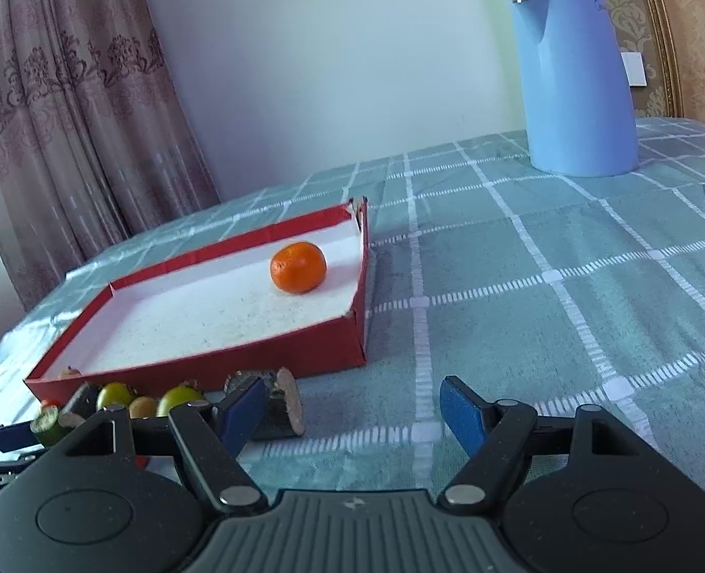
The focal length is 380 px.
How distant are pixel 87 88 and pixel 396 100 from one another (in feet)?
3.230

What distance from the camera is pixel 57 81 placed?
2.571 feet

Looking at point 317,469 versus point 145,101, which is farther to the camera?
point 145,101

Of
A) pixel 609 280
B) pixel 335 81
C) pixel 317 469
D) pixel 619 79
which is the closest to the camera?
pixel 317 469

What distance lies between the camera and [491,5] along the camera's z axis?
775 millimetres

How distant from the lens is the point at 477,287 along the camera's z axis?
0.801 ft

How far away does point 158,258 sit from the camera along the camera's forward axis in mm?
540

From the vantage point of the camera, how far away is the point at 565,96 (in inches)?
13.27

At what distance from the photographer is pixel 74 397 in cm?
21.0

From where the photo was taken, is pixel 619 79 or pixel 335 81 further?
pixel 335 81

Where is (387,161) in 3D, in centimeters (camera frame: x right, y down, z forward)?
(6.1, -21.8, 64.0)

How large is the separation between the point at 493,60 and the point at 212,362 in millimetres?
1044

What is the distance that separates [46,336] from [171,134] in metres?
1.119

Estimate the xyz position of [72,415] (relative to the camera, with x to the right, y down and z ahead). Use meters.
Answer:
(-0.192, 0.087, 0.200)

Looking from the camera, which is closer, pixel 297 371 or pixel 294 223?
pixel 297 371

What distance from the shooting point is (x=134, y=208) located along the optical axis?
1.089 meters

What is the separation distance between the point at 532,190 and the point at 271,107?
1070 millimetres

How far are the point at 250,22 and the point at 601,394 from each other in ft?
4.448

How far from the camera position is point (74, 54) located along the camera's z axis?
807mm

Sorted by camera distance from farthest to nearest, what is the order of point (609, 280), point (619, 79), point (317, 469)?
point (619, 79), point (609, 280), point (317, 469)

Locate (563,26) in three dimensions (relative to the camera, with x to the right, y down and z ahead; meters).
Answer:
(0.224, -0.278, 0.291)

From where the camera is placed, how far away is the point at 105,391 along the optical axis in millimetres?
207

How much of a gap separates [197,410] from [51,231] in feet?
3.871
